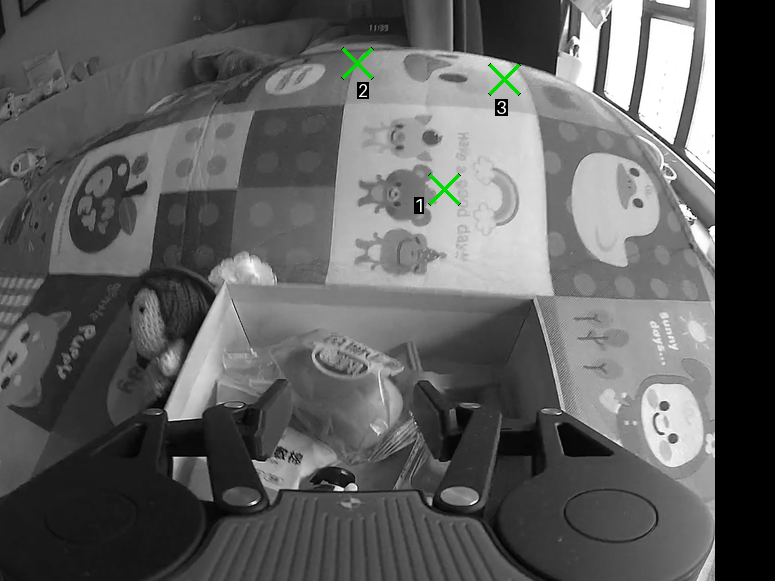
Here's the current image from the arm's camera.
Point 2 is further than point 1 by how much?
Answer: 65 millimeters
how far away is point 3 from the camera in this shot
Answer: 345 millimeters
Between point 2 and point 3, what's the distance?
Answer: 175 millimeters
